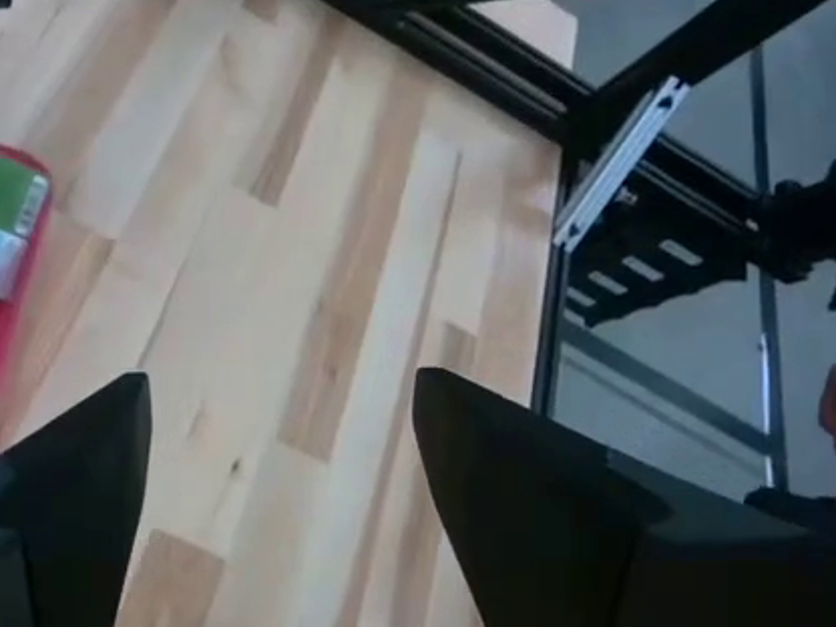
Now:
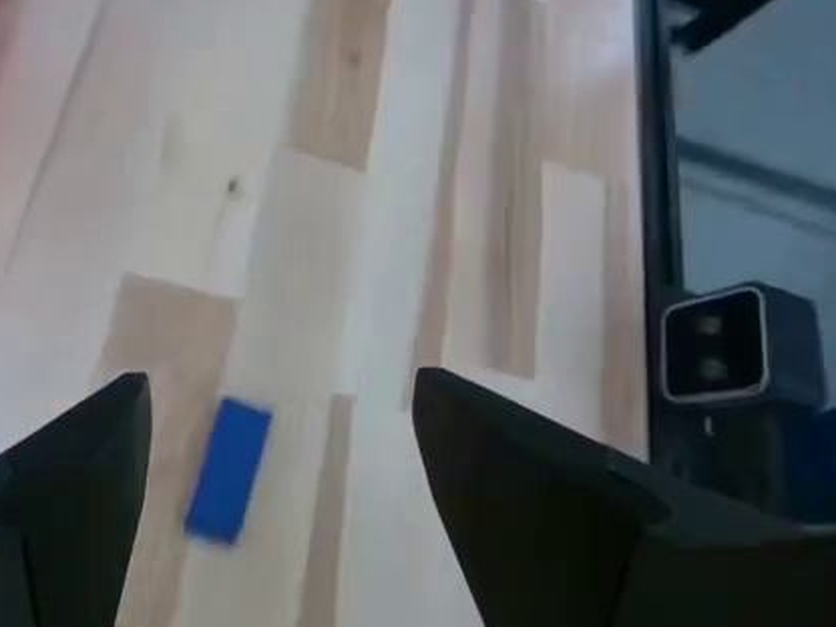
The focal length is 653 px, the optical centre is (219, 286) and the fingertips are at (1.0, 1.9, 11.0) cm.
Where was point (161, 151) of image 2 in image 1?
[190, 429]
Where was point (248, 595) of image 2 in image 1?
out of view
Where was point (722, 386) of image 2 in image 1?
out of view
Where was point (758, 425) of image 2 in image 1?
out of view
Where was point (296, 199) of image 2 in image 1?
[279, 483]
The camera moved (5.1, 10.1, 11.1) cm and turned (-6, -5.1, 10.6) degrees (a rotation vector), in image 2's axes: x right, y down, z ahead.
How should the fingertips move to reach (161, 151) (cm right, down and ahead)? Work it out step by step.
In image 1: (190, 429)
Lens distortion: small
Corrected for the turn = (190, 429) rotated by (6, 5.1, -10.6) degrees = (268, 357)
Parallax in y = 357 − 151 = 206 px
Pixels from centre = 357 − 286 = 71 px
Depth = (focal length × move down − pixels from centre × move ahead) / parallax = (653 × 10.1 − 71 × 11.1) / 206 = (6595.3 − 788.1) / 206 = 5807.2 / 206 = 28.2 cm
Right of the camera = (x − centre x) × depth / focal length = (161 − 219) × 28.2 / 653 = -2.5 cm
Down from the camera = (y − centre y) × depth / focal length = (151 − 286) × 28.2 / 653 = -5.8 cm
Offset = (right, down, depth) − fingertips = (-2.5, -5.8, 28.2) − (1.0, 1.9, 11.0) = (-3.5, -7.7, 17.2) cm
Would closing now pinch that exact spot? no
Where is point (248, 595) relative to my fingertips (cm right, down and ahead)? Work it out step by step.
In image 1: out of view, so can't triangulate
Estimated depth ≈ 22.3 cm
Right of the camera = (x − centre x) × depth / focal length = (248 − 219) × 22.3 / 653 = 1.0 cm
Down from the camera = (y − centre y) × depth / focal length = (595 − 286) × 22.3 / 653 = 10.6 cm
Offset = (right, down, depth) − fingertips = (1.0, 10.6, 22.3) − (1.0, 1.9, 11.0) = (0.0, 8.7, 11.3) cm
Would closing now pinch that exact spot? no
